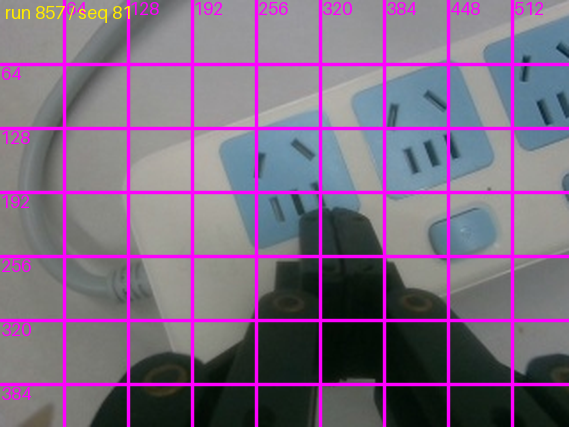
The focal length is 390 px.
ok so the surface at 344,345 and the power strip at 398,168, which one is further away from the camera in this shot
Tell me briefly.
The power strip at 398,168, it's more distant.
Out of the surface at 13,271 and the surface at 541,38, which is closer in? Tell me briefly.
The surface at 541,38 sits closer.
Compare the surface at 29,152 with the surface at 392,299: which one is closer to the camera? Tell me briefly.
The surface at 392,299 is the nearer one.
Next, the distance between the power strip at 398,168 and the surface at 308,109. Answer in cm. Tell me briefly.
About 3.2 cm.
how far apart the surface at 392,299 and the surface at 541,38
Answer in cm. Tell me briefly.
Looks like 9.9 cm.
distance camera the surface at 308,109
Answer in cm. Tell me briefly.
It's about 11.7 cm away.
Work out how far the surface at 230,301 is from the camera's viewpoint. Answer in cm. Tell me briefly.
It's about 11.5 cm away.
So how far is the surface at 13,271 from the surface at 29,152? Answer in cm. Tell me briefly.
approx 4.6 cm
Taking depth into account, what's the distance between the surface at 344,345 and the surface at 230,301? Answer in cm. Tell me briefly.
They're about 4.5 cm apart.
